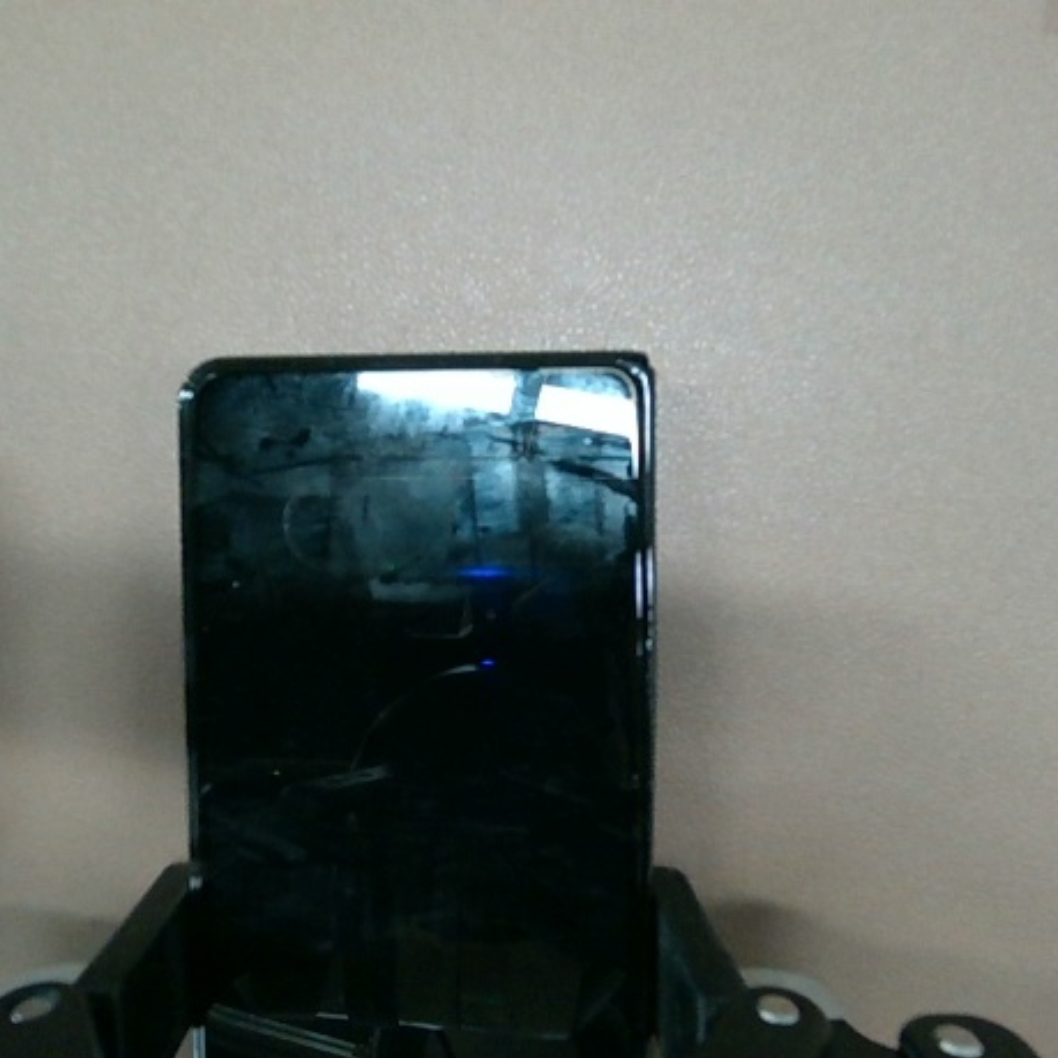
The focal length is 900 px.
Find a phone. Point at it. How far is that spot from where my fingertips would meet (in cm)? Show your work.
Where the fingertips would meet: pixel (426, 900), depth ≈ 16.4 cm
Phone: pixel (420, 531), depth ≈ 13.0 cm
Ahead = object depth - fingertip depth = 13.0 - 16.4 = -3.4 cm
Right of the fingertips ≈ 0.1 cm
Down from the fingertips ≈ -6.7 cm
Distance = √(ahead² + right² + down²) = √((-3.4)² + 0.1² + (-6.7)²) = 7.5 cm
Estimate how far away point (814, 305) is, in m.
0.14
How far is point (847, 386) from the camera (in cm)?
14.0
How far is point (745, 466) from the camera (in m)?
0.14
